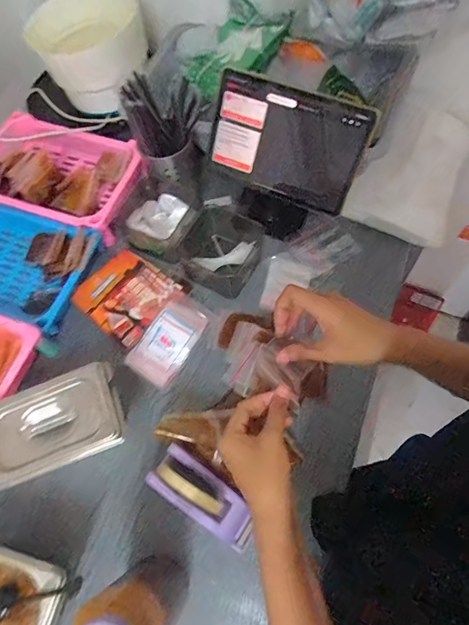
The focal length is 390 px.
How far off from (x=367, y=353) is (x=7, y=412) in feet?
1.48

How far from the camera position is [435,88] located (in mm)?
746

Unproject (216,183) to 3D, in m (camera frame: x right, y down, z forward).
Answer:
(-0.034, -0.238, 0.720)

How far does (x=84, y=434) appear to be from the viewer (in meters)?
0.50

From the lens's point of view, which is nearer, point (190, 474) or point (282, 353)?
point (282, 353)

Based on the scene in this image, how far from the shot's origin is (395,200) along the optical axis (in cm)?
69.5

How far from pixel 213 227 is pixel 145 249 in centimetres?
13.0

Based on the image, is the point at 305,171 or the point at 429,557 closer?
the point at 429,557

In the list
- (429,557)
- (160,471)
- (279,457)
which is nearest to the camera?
(279,457)

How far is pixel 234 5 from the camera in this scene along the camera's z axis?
2.430 feet

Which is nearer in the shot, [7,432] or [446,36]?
[7,432]

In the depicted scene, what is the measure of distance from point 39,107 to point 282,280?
629 millimetres

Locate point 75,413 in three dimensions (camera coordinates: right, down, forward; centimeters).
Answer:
(-20.9, 13.2, 51.2)

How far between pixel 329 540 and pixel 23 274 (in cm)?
64.3

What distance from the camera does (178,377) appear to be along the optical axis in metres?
0.61

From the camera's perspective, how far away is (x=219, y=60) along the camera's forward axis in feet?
2.36

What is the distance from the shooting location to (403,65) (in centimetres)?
63.2

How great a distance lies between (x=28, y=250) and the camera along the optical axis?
2.366ft

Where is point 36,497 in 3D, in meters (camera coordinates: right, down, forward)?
(-0.291, 0.272, 0.575)

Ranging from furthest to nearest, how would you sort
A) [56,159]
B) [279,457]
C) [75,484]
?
[56,159] → [75,484] → [279,457]

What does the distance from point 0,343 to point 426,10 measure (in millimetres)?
807

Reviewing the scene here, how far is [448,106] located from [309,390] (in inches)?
25.01

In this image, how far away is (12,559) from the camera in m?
0.45
